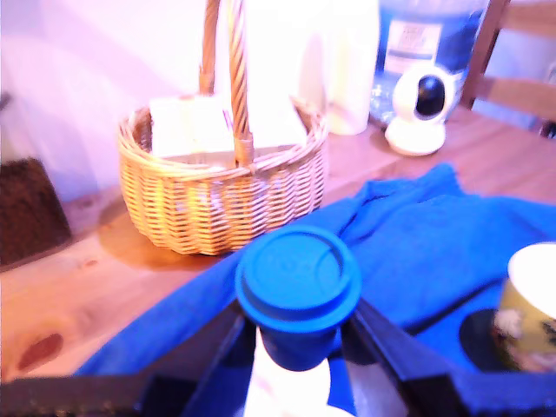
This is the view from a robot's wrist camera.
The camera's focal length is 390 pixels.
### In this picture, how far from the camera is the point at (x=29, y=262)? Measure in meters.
About 0.427 m

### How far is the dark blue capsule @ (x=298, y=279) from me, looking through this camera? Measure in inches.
About 3.8 in

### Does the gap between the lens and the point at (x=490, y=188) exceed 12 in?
Yes

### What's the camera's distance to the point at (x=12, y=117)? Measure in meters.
About 0.433 m

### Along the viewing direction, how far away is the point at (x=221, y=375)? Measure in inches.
About 3.3 in

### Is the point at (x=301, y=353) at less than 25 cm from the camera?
Yes

